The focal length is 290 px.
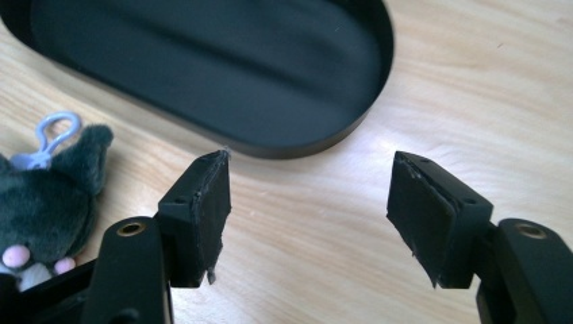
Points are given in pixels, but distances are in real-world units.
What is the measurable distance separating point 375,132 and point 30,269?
0.218 metres

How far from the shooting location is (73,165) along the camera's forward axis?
175mm

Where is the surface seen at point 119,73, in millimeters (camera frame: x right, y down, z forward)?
(-127, -67, 222)

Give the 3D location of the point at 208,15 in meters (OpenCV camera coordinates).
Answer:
(-0.061, -0.116, 0.232)

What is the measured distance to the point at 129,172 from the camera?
20.4 cm

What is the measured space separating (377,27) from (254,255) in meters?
0.182

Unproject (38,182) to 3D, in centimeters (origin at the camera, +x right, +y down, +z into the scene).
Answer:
(-13.8, 1.2, 16.3)

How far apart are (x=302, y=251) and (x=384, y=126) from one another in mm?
104

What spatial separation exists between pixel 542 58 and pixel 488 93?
2.07 inches

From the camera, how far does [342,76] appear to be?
0.215m

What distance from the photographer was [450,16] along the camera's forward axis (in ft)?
0.752

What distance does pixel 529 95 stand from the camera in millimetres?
210

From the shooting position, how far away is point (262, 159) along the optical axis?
0.668ft

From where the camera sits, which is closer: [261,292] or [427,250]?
[427,250]

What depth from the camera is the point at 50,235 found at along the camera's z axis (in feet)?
0.526

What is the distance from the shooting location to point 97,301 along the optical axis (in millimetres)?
48

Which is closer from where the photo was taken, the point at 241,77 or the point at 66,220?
the point at 66,220

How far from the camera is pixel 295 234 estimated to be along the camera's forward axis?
0.623ft

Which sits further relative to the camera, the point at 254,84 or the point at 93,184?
the point at 254,84

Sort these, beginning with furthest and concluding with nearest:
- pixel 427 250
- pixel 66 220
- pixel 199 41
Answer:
pixel 199 41, pixel 66 220, pixel 427 250

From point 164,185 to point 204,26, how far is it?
0.128 metres

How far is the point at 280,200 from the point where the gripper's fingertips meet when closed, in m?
0.087

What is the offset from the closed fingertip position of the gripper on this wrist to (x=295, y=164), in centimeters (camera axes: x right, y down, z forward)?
(-0.2, -0.5, 9.0)

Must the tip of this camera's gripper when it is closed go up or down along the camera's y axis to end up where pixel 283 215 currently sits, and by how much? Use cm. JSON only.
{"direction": "down", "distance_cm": 2.9}

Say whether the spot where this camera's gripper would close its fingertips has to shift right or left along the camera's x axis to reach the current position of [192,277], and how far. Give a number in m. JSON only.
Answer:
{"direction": "left", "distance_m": 0.032}

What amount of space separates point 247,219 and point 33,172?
0.126 metres

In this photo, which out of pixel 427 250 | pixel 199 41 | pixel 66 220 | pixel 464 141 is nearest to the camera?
pixel 427 250
